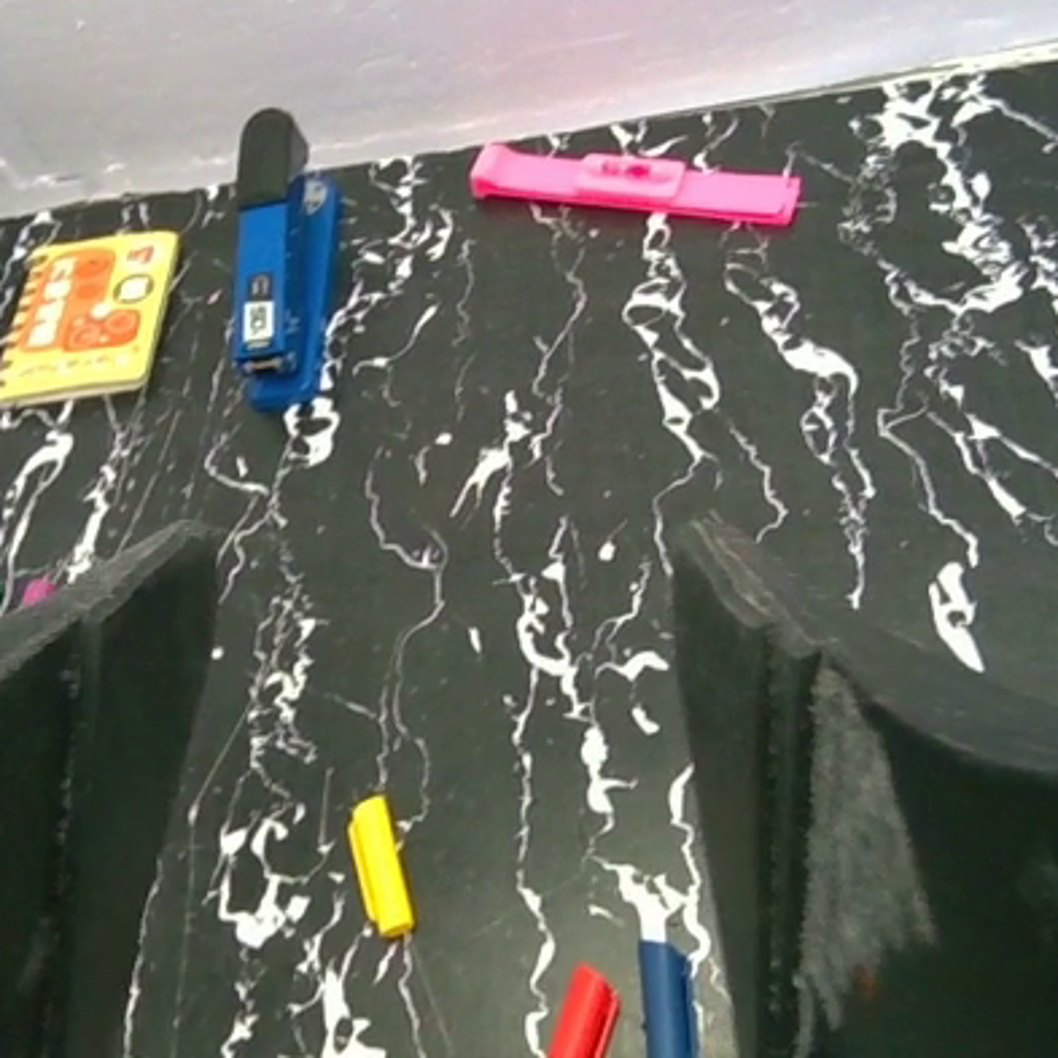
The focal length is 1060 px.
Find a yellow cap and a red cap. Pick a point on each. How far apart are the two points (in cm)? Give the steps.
Yellow cap: at (386, 903), depth ≈ 33.0 cm
Red cap: at (590, 1005), depth ≈ 30.1 cm
Difference across the image ≈ 6.4 cm
Depth difference = 33.0 − 30.1 = 2.9 cm
Distance = √(difference across the image² + depth difference²) = √(6.4² + 2.9²) = 7.0 cm
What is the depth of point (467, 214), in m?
0.54
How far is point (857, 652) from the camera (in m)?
0.09
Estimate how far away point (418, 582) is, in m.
0.41
